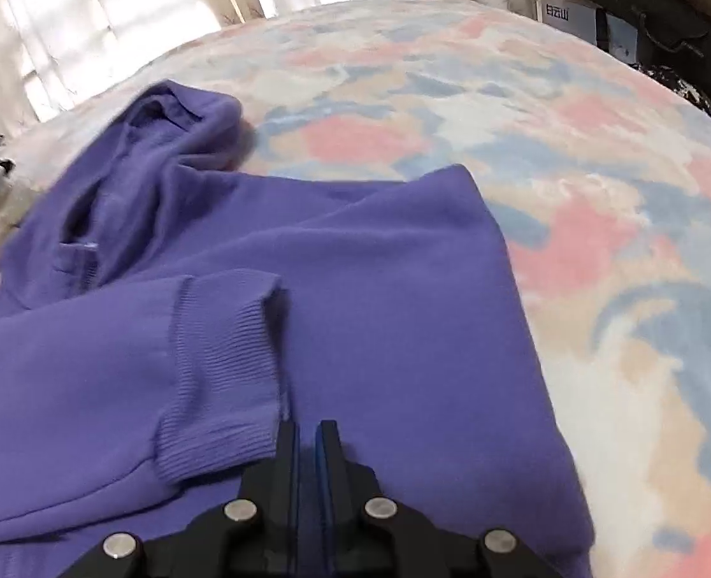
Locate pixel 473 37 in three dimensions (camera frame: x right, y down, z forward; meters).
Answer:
(0.178, -0.357, 0.453)

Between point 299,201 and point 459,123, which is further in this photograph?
point 459,123

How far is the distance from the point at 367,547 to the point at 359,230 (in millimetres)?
157

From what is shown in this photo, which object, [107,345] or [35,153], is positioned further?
[35,153]

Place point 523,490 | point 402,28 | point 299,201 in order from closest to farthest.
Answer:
point 523,490
point 299,201
point 402,28

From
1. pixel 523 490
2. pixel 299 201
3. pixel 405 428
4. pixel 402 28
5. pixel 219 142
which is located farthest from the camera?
pixel 402 28

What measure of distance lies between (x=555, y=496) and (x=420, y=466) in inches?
1.93

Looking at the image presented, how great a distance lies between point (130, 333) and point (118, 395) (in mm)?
30

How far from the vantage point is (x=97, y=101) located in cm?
71.4

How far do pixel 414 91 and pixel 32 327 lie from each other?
0.38 metres

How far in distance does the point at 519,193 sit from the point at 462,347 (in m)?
0.13

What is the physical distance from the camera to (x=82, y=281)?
9.03 inches

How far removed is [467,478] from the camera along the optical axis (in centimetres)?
11.4

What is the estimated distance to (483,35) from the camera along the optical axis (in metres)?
0.46

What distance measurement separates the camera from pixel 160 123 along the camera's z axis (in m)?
0.35

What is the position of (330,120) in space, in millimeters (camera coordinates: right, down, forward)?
(-19, -153, 329)

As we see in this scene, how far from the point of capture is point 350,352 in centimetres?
15.7

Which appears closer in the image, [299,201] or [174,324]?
[174,324]

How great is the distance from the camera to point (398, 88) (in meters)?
0.36

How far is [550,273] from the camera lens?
186 mm

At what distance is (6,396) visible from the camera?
15.1 cm

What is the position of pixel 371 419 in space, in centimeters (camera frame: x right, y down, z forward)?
(0.6, 4.7, 13.6)

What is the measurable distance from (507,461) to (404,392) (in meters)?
0.05
